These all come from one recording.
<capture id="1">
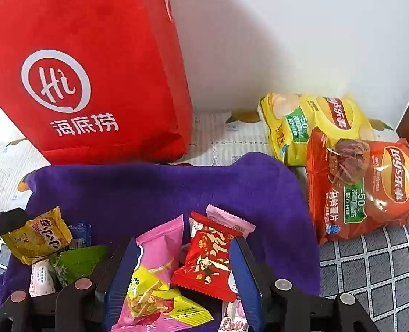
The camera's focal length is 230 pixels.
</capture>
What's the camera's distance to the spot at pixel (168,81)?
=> 19.9 cm
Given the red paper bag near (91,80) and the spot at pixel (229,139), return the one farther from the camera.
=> The spot at pixel (229,139)
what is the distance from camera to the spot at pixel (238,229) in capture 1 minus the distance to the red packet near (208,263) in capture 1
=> 5.1 cm
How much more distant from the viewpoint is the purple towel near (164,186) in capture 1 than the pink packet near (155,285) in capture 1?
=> 10.0 cm
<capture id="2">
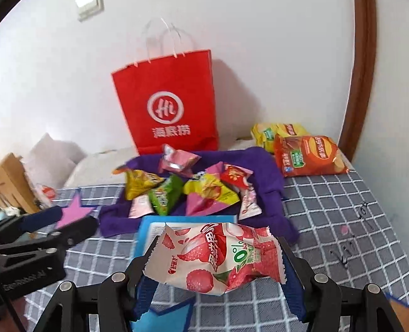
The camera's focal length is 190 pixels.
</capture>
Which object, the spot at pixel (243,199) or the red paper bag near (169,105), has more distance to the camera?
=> The red paper bag near (169,105)
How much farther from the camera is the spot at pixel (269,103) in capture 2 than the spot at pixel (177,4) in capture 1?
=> 31.3 cm
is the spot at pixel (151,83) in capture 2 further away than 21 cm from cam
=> Yes
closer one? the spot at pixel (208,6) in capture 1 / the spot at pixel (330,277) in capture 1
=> The spot at pixel (330,277) in capture 1
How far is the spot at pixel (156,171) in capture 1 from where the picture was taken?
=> 25.1 cm
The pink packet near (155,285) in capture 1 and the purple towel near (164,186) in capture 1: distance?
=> 12.1 cm
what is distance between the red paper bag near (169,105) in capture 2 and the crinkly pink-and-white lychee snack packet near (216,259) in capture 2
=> 39.3 cm
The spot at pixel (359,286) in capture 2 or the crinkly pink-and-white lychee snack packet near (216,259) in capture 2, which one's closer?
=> The crinkly pink-and-white lychee snack packet near (216,259) in capture 2
